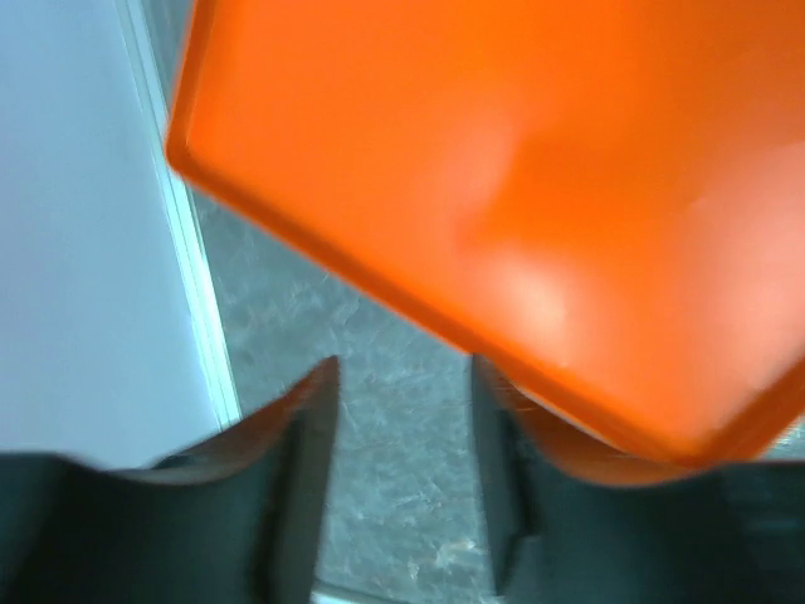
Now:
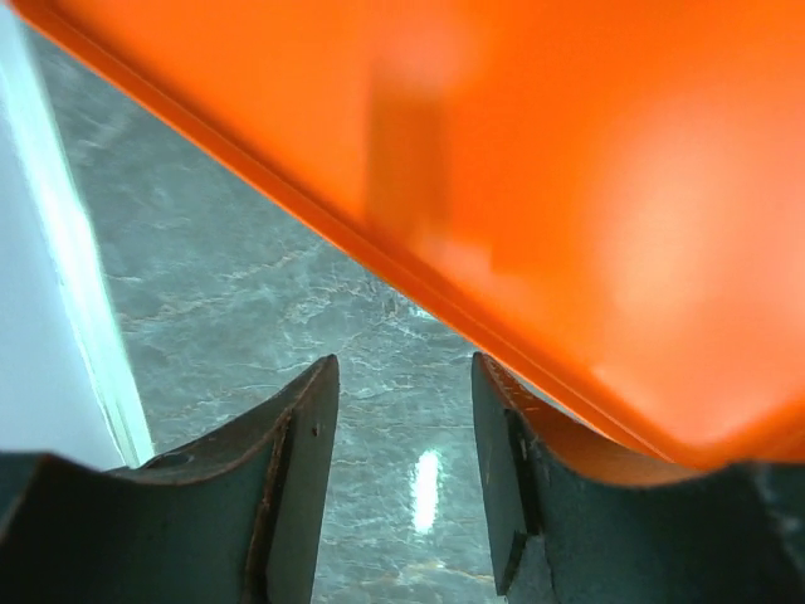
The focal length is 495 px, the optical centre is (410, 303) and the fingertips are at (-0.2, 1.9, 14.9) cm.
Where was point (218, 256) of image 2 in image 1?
[285, 277]
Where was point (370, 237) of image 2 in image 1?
[367, 265]
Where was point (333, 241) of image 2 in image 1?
[342, 274]
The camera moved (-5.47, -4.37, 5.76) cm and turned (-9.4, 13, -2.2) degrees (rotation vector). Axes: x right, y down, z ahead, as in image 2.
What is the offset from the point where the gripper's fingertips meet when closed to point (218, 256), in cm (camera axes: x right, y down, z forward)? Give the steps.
In image 1: (285, 277)
Lens distortion: small
Without the rotation = (285, 277) rotated by (9.4, -13, 2.2) degrees = (154, 180)
Shift in y = 180 - 256 = -76 px
Pixels from centre = 180 - 303 = -123 px
Depth = (focal length × move down - pixels from centre × move ahead) / shift = (495 × (-4.37) - (-123) × 5.76) / (-76) = (-2163.15 - (-708.48)) / (-76) = -1454.67 / (-76) = 19.1 cm
Right of the camera = (x - centre x) × depth / focal length = (218 - 410) × 19.1 / 495 = -7.4 cm
Down from the camera = (y - centre y) × depth / focal length = (256 - 303) × 19.1 / 495 = -1.8 cm
From the fingertips = (right, down, depth) - fingertips = (-7.4, -1.8, 19.1) - (-0.2, 1.9, 14.9) = (-7.2, -3.7, 4.2) cm
Would the fingertips close on that exact spot? no
